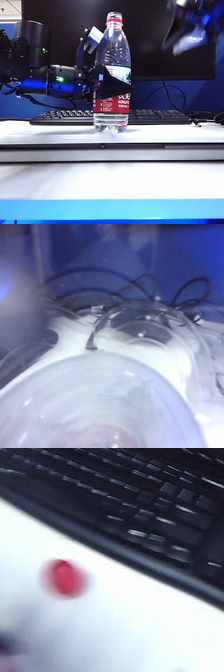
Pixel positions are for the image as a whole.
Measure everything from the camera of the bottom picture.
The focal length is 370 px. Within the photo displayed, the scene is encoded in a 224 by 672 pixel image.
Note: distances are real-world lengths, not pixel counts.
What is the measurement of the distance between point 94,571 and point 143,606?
5.9 cm

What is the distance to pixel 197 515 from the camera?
1.058 ft

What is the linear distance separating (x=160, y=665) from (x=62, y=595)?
107 mm

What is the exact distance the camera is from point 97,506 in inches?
14.10

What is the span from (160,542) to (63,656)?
0.122 metres

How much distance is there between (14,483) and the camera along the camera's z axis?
0.404 m

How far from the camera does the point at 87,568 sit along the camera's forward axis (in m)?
0.347

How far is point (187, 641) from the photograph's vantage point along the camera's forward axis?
11.35 inches

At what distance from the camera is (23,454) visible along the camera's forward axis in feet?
1.382

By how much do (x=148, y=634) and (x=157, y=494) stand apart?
0.130 meters

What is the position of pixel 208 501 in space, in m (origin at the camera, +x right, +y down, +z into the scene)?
(0.087, -0.053, 0.326)

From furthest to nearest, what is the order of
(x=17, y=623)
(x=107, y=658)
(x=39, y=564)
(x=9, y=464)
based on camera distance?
1. (x=9, y=464)
2. (x=39, y=564)
3. (x=17, y=623)
4. (x=107, y=658)

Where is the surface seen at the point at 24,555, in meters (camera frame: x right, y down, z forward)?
(-0.084, -0.005, 0.370)

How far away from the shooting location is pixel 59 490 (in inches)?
14.98

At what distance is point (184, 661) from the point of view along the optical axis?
280 millimetres

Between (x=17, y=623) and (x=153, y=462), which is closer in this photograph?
(x=17, y=623)

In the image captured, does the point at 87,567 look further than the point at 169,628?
Yes
